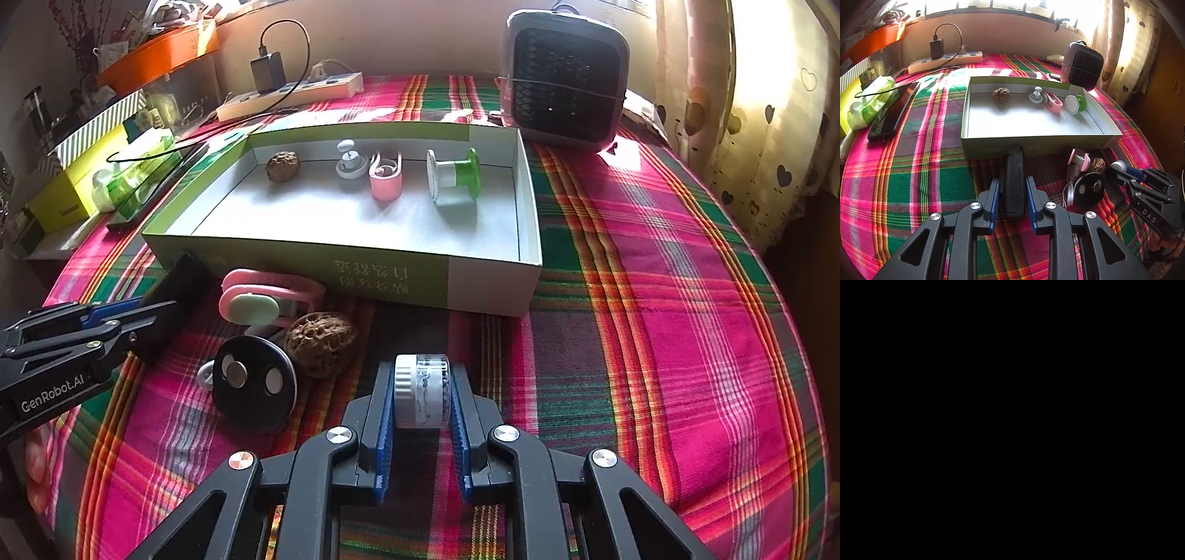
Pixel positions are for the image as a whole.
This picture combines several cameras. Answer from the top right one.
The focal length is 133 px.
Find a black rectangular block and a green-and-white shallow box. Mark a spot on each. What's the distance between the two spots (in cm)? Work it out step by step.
Black rectangular block: pixel (1013, 180), depth ≈ 10.7 cm
Green-and-white shallow box: pixel (1034, 146), depth ≈ 14.1 cm
Gap in the image plane ≈ 3.6 cm
Depth gap = 14.1 − 10.7 = 3.4 cm
Distance = √(gap in the image plane² + depth gap²) = √(3.6² + 3.4²) = 5.0 cm
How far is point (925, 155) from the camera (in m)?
0.137
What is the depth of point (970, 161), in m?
0.143
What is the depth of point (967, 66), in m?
0.319
